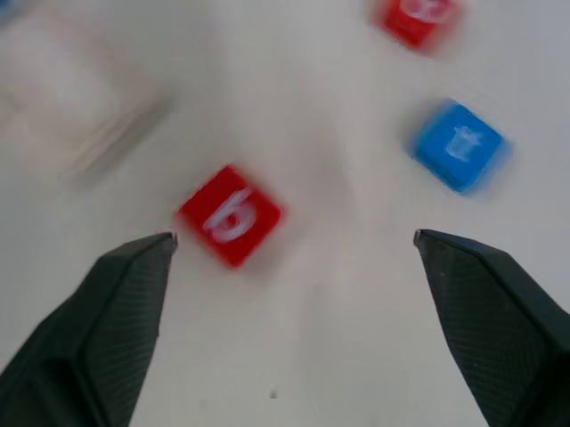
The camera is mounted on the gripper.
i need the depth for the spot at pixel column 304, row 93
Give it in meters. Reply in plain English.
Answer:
Relative to the camera, the spot at pixel column 304, row 93 sits at a depth of 0.197 meters.
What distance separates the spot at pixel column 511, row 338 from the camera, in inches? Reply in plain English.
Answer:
The spot at pixel column 511, row 338 lies at roughly 2.5 inches from the camera.
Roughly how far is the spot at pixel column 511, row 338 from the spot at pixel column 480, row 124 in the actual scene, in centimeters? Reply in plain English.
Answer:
The straight-line distance between the spot at pixel column 511, row 338 and the spot at pixel column 480, row 124 is 13.8 centimeters.
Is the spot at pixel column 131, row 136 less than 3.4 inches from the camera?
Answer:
no
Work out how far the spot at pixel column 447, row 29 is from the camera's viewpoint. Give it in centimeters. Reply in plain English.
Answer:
The distance between the lens and the spot at pixel column 447, row 29 is 20.2 centimeters.
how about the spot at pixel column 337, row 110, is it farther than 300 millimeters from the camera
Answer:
no
